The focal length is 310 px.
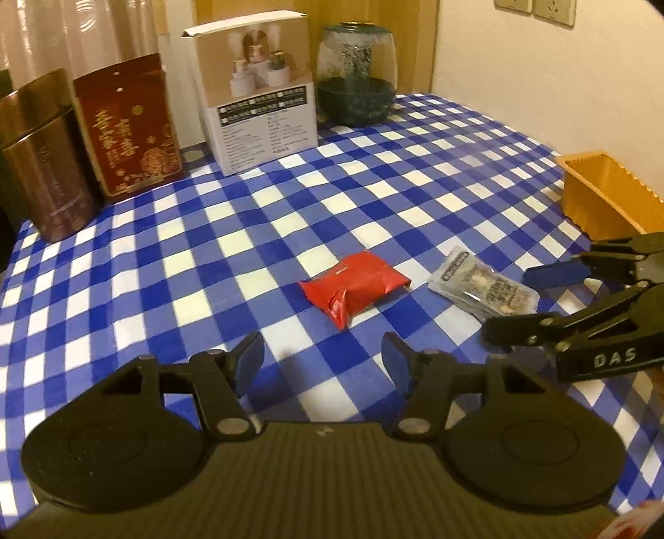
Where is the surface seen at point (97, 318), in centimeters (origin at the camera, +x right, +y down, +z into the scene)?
(-18.9, 4.7, 20.7)

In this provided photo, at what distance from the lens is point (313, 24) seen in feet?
1.30

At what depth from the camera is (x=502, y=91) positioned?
0.47 m

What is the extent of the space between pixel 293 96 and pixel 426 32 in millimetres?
432

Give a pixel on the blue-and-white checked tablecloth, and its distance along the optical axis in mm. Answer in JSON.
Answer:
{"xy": [207, 257], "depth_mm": 260}

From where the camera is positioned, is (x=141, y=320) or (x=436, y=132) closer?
(x=141, y=320)

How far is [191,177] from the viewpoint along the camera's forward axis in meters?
0.36

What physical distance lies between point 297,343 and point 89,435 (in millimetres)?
161

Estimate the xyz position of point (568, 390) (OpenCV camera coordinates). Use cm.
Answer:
(17.7, 9.3, 15.6)

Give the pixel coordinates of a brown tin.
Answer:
(45, 158)

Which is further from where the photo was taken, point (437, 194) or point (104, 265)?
point (437, 194)

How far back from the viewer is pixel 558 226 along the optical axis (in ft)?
0.93

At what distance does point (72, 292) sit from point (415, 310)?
0.31 m

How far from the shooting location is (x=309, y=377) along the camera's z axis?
184 millimetres

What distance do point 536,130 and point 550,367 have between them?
494 mm

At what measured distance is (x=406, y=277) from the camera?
0.22 meters

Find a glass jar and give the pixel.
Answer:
[357,75]

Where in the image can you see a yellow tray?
(606, 195)

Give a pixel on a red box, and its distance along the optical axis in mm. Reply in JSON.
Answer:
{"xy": [128, 129], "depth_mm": 279}

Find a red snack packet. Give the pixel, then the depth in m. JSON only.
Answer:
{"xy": [352, 290], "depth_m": 0.208}

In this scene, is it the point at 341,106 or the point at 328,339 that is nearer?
the point at 328,339

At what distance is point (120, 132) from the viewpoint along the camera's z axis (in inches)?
10.87

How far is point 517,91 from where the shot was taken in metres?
0.44
